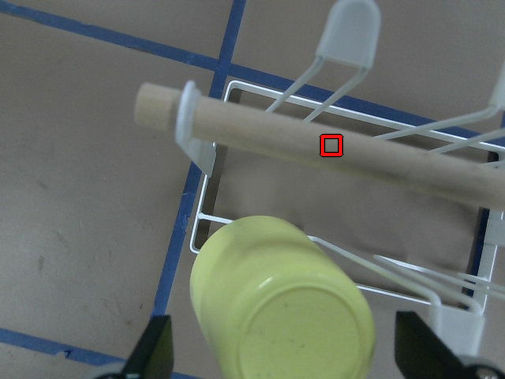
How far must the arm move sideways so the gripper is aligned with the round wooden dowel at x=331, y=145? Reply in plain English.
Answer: The left/right gap between the gripper fingers and the round wooden dowel at x=331, y=145 measures 0.012 meters right.
